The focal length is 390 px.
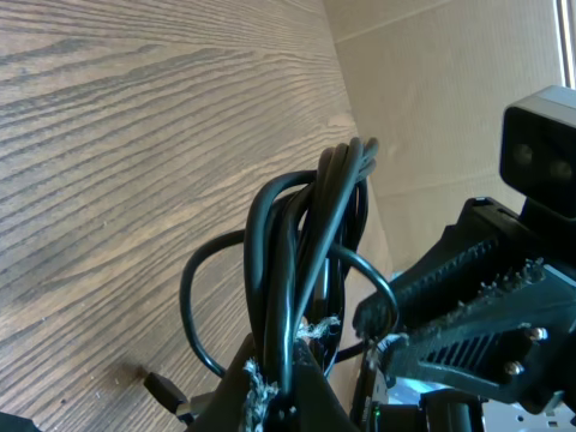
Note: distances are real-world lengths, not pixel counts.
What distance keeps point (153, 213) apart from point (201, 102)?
126mm

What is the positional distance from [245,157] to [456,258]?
262 mm

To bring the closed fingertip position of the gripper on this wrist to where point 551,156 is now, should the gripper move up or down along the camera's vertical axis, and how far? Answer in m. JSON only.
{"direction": "up", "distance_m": 0.057}

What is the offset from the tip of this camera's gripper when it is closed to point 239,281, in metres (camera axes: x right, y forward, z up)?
(-0.040, 0.246, -0.023)

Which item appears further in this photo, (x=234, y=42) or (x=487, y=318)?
(x=234, y=42)

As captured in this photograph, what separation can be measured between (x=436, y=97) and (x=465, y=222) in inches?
30.00

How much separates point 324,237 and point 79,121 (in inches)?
7.56

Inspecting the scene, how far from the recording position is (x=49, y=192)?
19.6 centimetres

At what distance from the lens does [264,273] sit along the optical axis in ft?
0.261

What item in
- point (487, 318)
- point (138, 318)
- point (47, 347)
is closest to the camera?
point (487, 318)

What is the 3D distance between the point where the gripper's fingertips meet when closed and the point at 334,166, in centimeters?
5.0

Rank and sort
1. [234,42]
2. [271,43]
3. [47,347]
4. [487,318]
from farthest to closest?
[271,43] > [234,42] > [47,347] > [487,318]

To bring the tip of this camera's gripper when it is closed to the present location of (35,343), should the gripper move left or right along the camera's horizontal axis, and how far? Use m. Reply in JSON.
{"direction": "left", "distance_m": 0.113}

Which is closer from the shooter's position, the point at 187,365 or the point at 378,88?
the point at 187,365

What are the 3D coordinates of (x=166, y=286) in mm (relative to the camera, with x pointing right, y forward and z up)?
(-81, 258, -47)

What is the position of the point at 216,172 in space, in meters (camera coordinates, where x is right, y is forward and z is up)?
(-0.063, 0.342, 0.038)

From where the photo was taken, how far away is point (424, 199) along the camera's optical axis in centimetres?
94.4

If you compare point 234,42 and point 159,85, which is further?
point 234,42

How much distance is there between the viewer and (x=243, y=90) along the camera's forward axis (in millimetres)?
421

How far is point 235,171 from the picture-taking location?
1.218 ft

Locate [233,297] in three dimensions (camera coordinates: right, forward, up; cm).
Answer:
(-4.6, 32.9, -6.8)

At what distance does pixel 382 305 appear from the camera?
16.0 centimetres

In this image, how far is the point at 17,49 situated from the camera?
0.193m

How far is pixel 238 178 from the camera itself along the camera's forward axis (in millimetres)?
374

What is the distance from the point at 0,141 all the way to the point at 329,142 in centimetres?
56.5

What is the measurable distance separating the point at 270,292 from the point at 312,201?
0.093 feet

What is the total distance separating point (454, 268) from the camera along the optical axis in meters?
0.174
